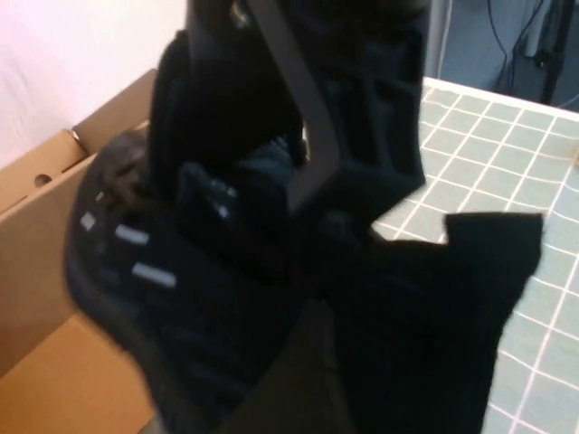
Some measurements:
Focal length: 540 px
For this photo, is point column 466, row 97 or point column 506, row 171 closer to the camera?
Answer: Point column 506, row 171.
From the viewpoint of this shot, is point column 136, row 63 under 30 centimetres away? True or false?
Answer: False.
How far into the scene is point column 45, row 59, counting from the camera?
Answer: 55.3 centimetres.
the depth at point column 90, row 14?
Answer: 57.3 centimetres.
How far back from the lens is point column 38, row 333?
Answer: 46.3 centimetres.
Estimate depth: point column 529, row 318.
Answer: 44.2 centimetres.
